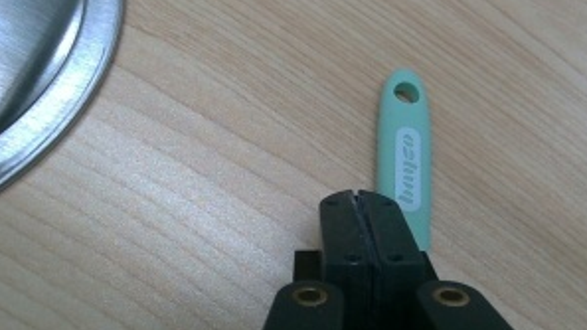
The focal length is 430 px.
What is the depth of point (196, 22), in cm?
12.8
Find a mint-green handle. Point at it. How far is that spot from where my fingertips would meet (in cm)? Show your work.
Where the fingertips would meet: pixel (353, 224), depth ~ 11.2 cm
Mint-green handle: pixel (402, 174), depth ~ 11.7 cm
Ahead = object depth - fingertip depth = 11.7 - 11.2 = 0.5 cm
Right of the fingertips ~ 1.4 cm
Down from the fingertips ~ -1.3 cm
Straight-line distance = sqrt(ahead**2 + right**2 + down**2) = sqrt(0.5**2 + 1.4**2 + (-1.3)**2) = 2.0 cm
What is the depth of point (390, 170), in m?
0.117
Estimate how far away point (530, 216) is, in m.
0.124
